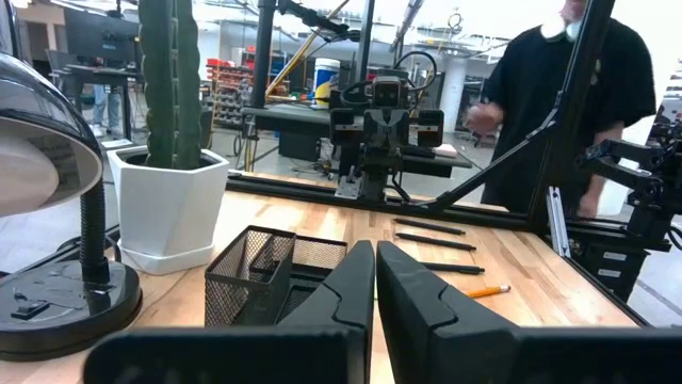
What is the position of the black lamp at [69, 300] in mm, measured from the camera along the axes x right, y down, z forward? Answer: (-249, 94, 310)
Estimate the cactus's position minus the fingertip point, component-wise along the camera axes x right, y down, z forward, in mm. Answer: (-201, -197, 264)
